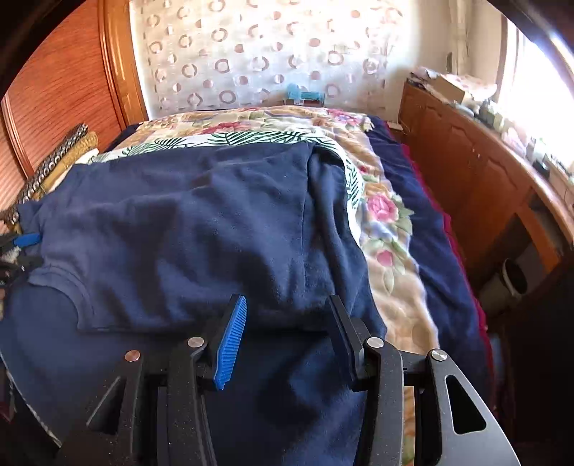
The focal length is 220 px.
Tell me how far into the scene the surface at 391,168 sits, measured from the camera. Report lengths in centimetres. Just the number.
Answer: 74.8
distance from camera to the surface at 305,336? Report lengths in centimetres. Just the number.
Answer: 13.1
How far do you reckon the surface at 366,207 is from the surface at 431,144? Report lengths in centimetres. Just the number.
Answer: 110.1
